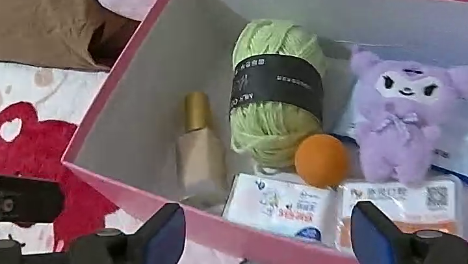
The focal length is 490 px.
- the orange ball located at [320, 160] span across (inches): 1.6
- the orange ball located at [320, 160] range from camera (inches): 13.6
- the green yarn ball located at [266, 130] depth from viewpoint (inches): 14.0
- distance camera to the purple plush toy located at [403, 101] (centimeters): 33.6
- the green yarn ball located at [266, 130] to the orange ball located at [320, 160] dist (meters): 0.045
